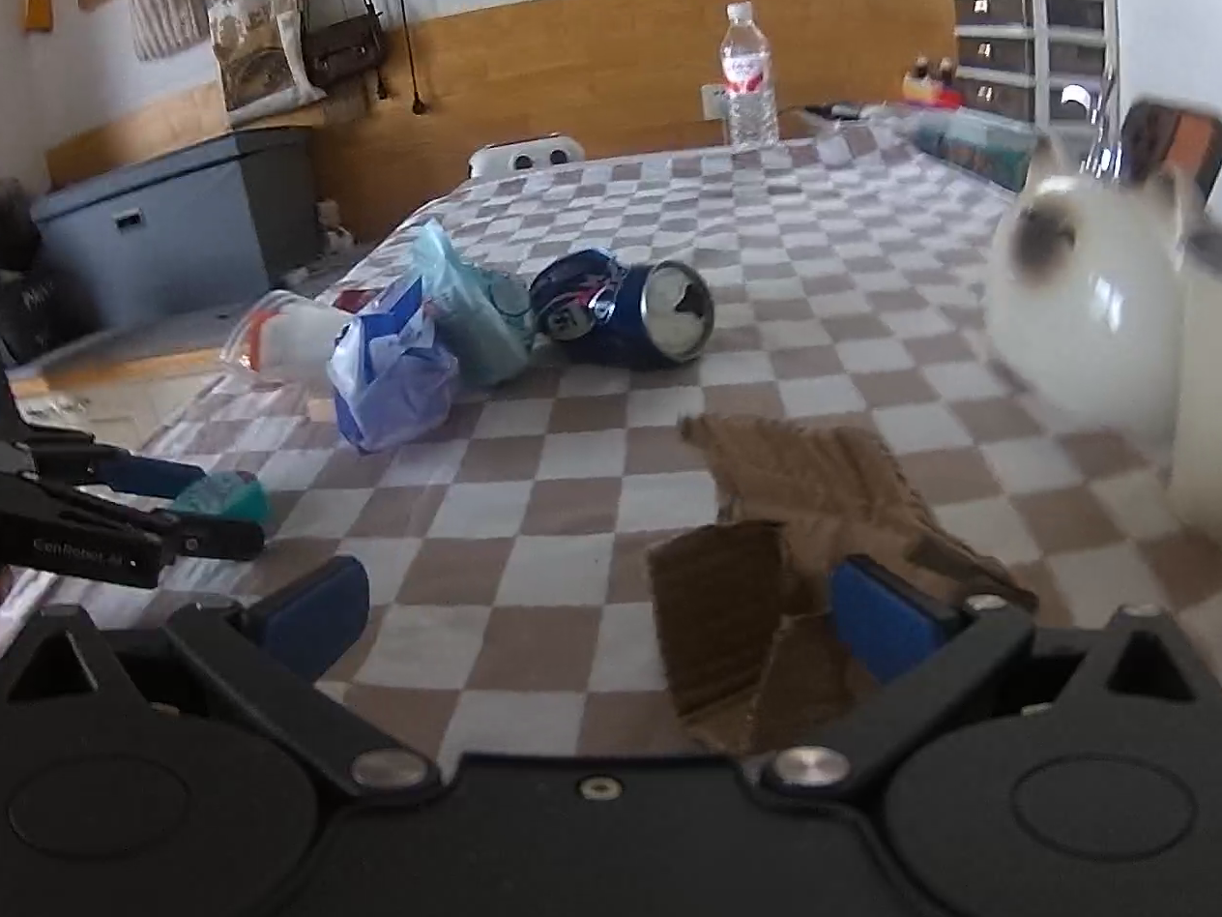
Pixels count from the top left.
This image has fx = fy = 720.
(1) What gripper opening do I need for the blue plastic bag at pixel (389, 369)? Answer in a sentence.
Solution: It measures about 5.7 cm.
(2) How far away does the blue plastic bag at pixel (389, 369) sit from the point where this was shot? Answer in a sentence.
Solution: It's 31.5 cm away.
